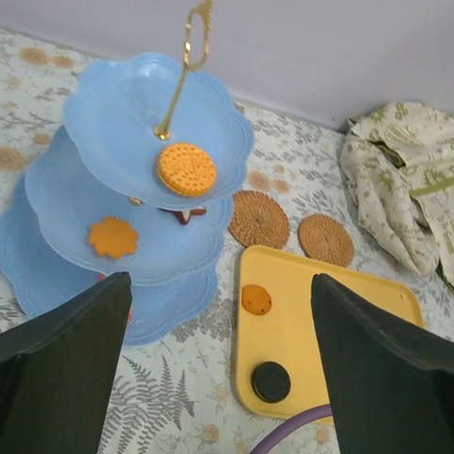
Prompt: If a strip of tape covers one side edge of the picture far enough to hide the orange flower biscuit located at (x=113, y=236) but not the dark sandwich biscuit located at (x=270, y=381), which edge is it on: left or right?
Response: left

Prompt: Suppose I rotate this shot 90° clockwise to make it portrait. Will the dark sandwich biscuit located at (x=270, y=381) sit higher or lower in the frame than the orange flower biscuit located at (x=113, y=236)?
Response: lower

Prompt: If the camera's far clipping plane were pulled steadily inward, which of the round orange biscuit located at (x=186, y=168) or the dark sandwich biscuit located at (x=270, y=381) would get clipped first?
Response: the dark sandwich biscuit

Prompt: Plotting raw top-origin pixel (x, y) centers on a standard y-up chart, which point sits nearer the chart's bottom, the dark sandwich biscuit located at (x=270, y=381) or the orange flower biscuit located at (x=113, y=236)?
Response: the orange flower biscuit

